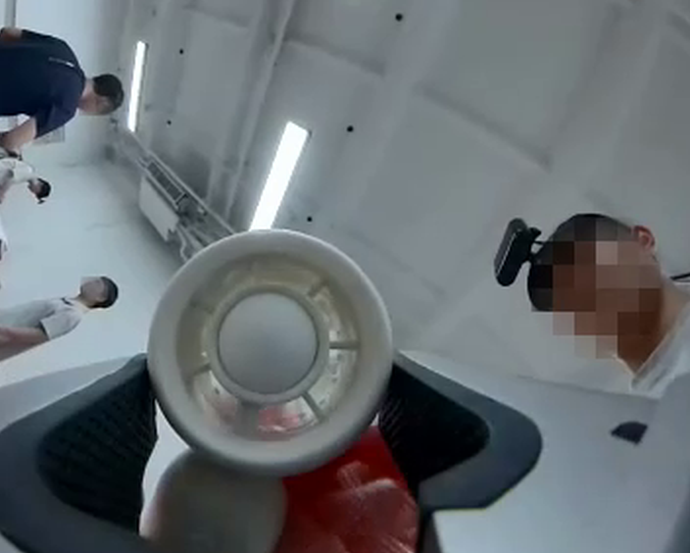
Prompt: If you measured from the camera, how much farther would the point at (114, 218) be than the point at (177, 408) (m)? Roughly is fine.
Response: Approximately 3.2 metres

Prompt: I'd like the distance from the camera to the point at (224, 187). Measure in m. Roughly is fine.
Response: Approximately 3.4 metres

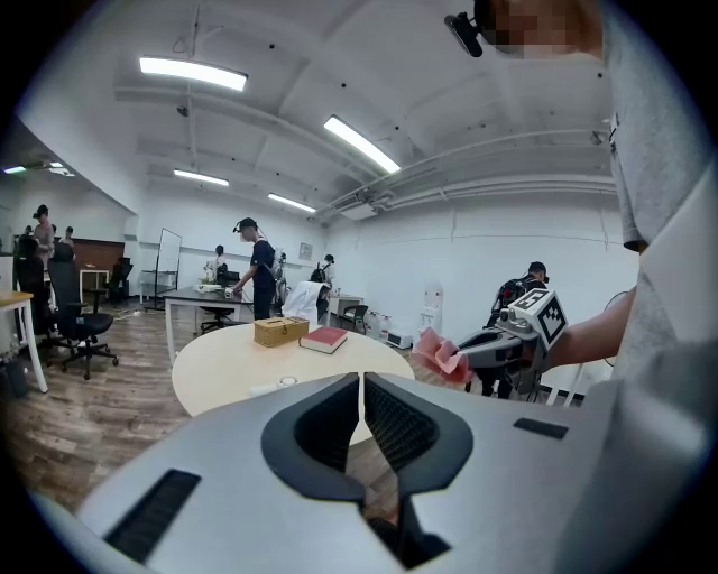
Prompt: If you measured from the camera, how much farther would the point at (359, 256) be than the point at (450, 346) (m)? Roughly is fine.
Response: Approximately 4.2 metres

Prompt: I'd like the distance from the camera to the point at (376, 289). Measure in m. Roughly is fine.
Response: Approximately 3.9 metres

